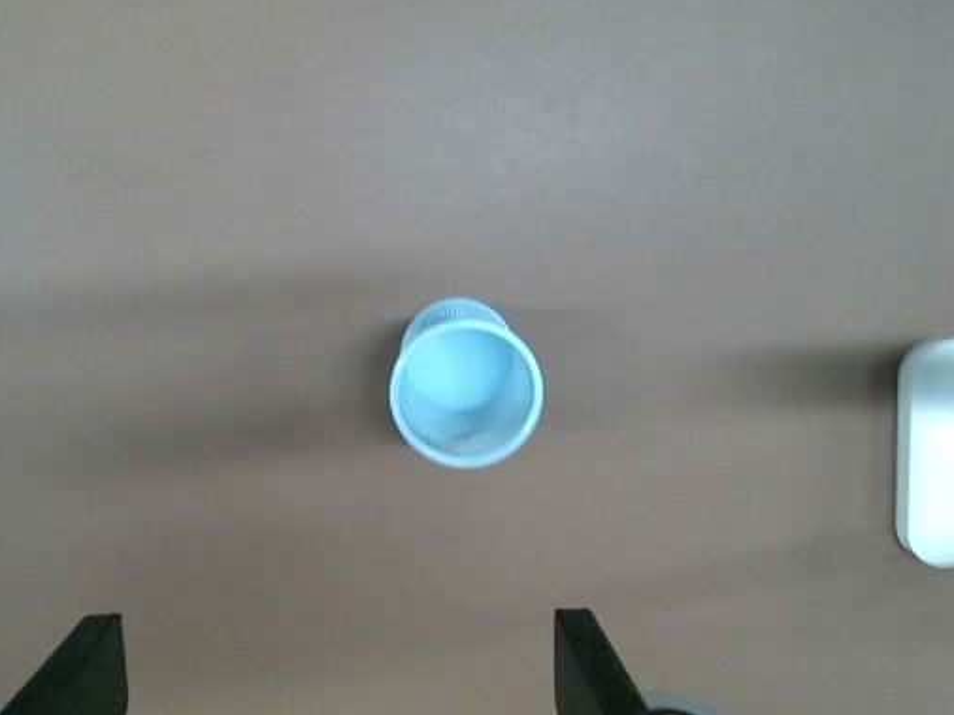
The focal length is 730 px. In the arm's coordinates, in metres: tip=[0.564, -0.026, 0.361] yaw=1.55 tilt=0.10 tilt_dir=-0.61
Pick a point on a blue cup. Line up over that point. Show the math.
Blue cup: at (464, 393)
Spot straight below the gripper: (397, 340)
Gap right in the picture ≈ 0.047 m
Gap up in the picture ≈ -0.036 m
Picture right, in the arm's axes = (cos(yaw), sin(yaw)) = (cos(1.55), sin(1.55)) = (0.021, 1.000)
Picture up, in the arm's axes = (-sin(yaw), cos(yaw)) = (-1.000, 0.021)
Move = gap right * picture right + gap up * picture up = 0.047 * (0.021, 1.000) + (-0.036) * (-1.000, 0.021) = (0.037, 0.046) m
Goal = tip + move = (0.564, -0.026) + (0.037, 0.046) = (0.601, 0.020) m
Distance to move = sqrt(0.037^2 + 0.046^2) = 0.059 m
Lined up already (within 0.02 m)? 0.059 >= 0.02, so no
